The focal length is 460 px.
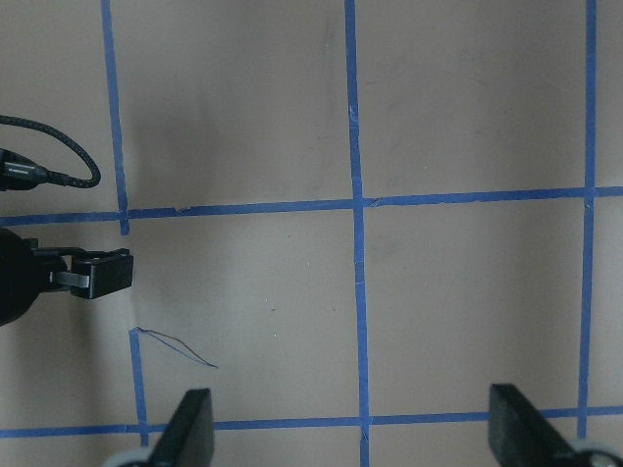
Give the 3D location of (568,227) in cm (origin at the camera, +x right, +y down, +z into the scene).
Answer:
(26.7, -0.7, 47.3)

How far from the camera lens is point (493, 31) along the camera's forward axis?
0.449 meters

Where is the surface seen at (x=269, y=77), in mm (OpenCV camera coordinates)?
(-42, -157, 460)

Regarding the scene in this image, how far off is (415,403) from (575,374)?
176mm

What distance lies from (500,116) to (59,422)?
580 mm

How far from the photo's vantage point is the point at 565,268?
0.478 meters

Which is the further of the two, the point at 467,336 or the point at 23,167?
the point at 467,336

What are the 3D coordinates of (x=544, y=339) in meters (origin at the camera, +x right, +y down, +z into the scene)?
(0.250, 0.114, 0.488)

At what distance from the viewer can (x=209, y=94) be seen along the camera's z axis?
0.463 metres

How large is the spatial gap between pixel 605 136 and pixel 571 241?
0.366 feet

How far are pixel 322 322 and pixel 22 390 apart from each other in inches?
13.54

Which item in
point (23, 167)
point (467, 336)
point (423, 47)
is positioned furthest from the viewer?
point (467, 336)

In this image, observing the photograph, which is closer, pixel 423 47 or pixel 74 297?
pixel 423 47

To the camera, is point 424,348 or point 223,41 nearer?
point 223,41

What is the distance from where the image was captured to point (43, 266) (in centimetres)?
35.0

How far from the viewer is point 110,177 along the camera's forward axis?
47.5 centimetres

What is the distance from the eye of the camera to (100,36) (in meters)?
0.457

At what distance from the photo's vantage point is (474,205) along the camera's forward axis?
0.472 meters

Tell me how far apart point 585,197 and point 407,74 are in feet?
0.733

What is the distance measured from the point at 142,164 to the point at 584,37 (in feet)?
1.517

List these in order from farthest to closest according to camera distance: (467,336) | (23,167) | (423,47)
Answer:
(467,336) > (423,47) > (23,167)

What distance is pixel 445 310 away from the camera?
486mm

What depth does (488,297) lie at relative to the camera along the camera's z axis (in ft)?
1.587
